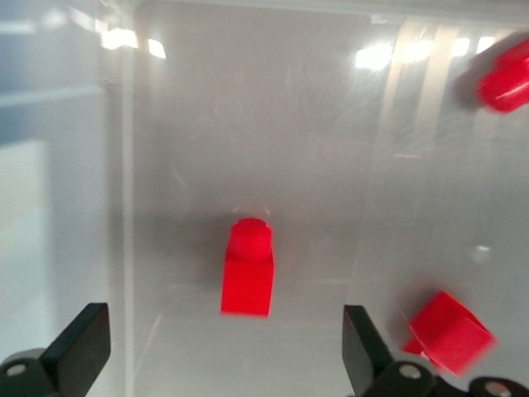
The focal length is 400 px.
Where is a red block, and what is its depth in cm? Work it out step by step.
Location: (249, 276)
Opposite edges: (245, 314), (254, 218)
Size in the image = √((254 − 245)² + (314 − 218)²) = 96 px
True size ≈ 6.0 cm
Distance from the camera = focal length × true size / size in the image = 400 × 6.0 / 96 = 25.0 cm
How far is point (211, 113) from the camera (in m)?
0.250
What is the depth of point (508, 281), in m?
0.277
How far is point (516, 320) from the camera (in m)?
0.284
